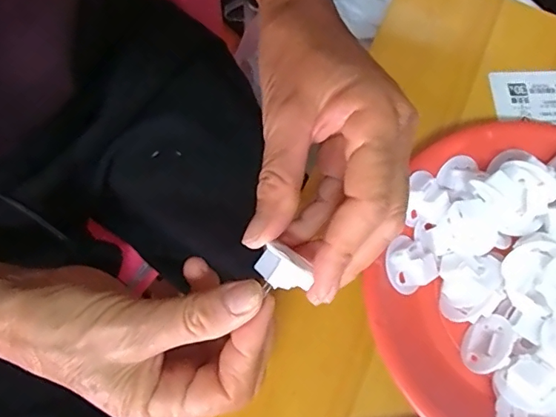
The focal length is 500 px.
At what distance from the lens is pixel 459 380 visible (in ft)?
0.88

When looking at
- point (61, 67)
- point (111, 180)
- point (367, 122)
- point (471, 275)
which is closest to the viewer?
point (367, 122)

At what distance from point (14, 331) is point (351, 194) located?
0.16 metres

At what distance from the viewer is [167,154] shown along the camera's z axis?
0.40m

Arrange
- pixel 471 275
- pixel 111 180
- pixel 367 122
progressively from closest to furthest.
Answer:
1. pixel 367 122
2. pixel 471 275
3. pixel 111 180

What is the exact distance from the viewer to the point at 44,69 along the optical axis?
13.11 inches

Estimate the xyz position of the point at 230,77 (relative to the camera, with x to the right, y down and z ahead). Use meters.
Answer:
(-0.044, -0.122, 0.463)

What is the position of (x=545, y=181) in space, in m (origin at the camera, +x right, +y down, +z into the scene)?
(0.142, -0.015, 0.263)

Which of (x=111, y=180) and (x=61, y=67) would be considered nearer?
(x=61, y=67)

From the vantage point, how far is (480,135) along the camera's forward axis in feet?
0.97

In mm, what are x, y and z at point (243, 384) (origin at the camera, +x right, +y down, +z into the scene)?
(-15, 77, 217)

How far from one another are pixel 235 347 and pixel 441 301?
0.13m

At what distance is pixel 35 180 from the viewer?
14.77 inches

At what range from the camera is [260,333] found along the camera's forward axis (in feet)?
0.70

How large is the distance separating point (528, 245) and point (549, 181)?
36 mm

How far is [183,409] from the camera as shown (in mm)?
218

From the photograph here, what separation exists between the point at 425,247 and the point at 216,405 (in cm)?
14.4

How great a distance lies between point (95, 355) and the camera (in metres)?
0.21

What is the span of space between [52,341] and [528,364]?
0.23 meters

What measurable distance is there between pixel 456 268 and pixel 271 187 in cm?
12.1

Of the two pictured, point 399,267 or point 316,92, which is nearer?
point 316,92

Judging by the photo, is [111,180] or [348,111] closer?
[348,111]

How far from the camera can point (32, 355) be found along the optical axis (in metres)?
0.22
